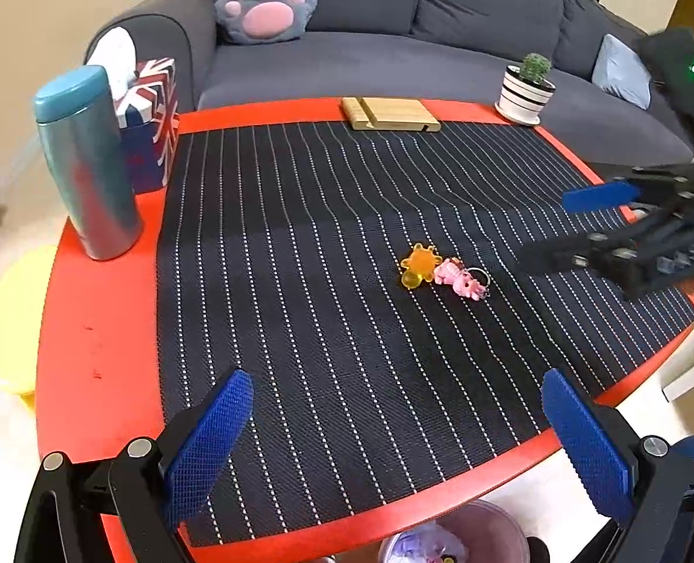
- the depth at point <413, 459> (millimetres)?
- Its depth is about 200 millimetres.
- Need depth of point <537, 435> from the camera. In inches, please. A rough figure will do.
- 8 inches or so.
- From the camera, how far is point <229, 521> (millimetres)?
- That's 167 millimetres.
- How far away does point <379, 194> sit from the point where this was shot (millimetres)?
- Somewhere near 358 millimetres.
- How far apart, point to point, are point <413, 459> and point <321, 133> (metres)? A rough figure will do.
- Close to 0.38 metres.
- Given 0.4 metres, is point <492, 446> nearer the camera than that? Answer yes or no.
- Yes.
